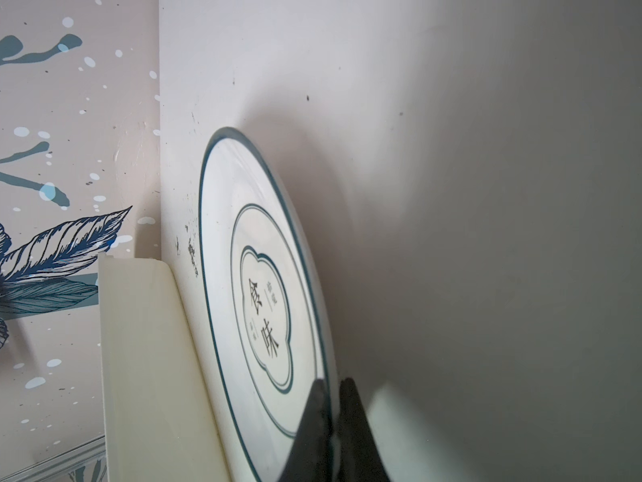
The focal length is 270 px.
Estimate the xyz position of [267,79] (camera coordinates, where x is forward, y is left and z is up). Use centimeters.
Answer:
(14.1, 2.7, 7.9)

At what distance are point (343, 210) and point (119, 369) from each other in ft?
1.056

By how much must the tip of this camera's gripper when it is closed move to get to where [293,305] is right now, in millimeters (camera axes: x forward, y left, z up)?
(31, 16, 22)

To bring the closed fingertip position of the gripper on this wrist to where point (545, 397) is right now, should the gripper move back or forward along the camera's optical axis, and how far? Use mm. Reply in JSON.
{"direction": "back", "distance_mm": 38}

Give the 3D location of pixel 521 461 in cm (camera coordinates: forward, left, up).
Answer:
(6.3, -4.8, -4.9)

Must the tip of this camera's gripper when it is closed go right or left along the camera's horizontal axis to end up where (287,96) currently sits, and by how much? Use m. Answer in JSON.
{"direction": "left", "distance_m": 0.019}

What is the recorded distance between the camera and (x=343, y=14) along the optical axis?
0.093 m

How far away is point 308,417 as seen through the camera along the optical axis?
0.076 meters

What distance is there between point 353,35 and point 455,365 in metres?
0.102

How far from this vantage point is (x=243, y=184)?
155 millimetres

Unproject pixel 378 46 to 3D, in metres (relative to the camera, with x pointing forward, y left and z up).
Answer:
(0.082, -0.018, 0.056)

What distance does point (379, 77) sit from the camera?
0.083m

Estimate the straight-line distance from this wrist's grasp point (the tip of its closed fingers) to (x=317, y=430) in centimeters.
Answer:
2.5

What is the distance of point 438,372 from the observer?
0.257 ft

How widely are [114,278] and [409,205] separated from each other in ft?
1.418

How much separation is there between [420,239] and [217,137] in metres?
0.135

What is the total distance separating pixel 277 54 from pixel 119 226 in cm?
51.6

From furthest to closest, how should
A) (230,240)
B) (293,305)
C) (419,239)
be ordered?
(230,240), (293,305), (419,239)

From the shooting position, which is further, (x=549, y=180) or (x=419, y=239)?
(x=419, y=239)

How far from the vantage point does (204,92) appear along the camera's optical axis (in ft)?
0.759

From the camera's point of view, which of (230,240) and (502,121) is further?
(230,240)

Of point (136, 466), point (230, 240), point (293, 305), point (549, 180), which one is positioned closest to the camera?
point (549, 180)

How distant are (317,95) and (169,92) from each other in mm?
325

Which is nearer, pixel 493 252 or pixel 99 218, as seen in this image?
pixel 493 252

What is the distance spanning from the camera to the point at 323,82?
105 mm

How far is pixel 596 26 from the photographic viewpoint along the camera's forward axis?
4.5 centimetres

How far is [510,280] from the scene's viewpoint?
6.0cm
